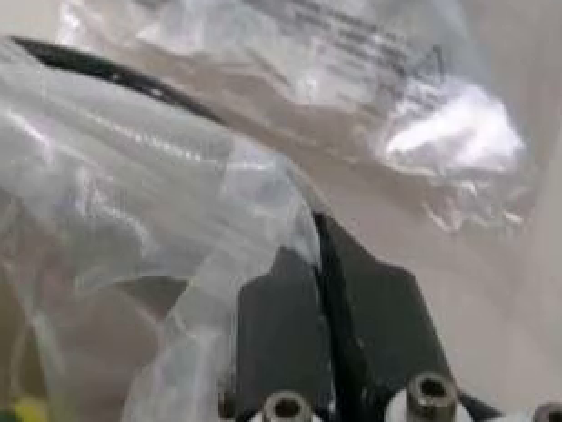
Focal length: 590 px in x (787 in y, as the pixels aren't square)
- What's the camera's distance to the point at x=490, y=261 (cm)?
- I'd estimate 42.8 cm.
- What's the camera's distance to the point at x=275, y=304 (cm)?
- Its depth is about 11.2 cm.
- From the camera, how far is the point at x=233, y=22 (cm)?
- 37.8 cm from the camera.
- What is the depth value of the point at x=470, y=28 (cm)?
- 33.6 cm from the camera.
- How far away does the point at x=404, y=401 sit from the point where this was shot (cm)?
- It's about 9.2 cm away.
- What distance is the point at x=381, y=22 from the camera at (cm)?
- The camera is 35.9 cm from the point at x=381, y=22.
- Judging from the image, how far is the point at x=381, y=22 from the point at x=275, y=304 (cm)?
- Close to 27.2 cm.
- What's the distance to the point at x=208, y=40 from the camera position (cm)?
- The depth is 37.9 cm.
